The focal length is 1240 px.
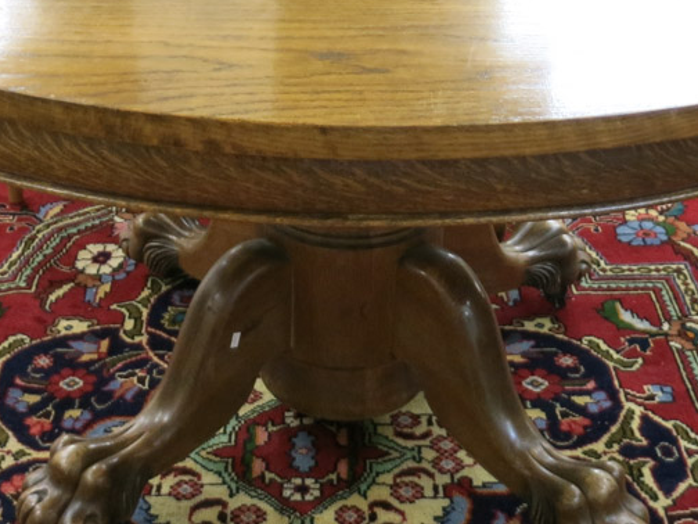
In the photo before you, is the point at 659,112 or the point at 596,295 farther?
the point at 596,295

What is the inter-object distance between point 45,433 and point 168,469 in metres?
0.22

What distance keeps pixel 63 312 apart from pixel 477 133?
1.22 m

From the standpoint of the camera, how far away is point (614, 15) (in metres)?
0.88

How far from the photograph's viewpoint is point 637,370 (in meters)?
1.73

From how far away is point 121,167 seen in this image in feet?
2.54

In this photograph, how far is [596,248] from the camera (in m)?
2.02

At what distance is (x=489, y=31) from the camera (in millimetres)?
850

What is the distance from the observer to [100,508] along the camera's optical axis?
1.36m

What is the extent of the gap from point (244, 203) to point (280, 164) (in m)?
0.04

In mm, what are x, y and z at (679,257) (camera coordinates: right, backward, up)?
(530, -1989, 8)

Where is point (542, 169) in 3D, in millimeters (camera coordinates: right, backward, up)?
(119, -761, 57)

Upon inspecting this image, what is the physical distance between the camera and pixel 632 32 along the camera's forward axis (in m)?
0.85

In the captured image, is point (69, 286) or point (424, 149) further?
point (69, 286)

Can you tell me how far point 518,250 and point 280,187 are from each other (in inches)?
43.6

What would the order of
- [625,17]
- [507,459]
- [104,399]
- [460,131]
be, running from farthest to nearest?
[104,399] → [507,459] → [625,17] → [460,131]

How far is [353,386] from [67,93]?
798 mm

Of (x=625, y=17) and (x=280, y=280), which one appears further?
(x=280, y=280)

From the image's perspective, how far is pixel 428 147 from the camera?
0.73 m

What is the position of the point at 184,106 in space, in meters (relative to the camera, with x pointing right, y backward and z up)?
(-0.10, -0.74, 0.09)

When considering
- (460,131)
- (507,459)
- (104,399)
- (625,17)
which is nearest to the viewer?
(460,131)

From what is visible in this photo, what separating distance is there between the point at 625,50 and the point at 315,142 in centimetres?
24

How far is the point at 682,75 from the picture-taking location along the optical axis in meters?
0.79
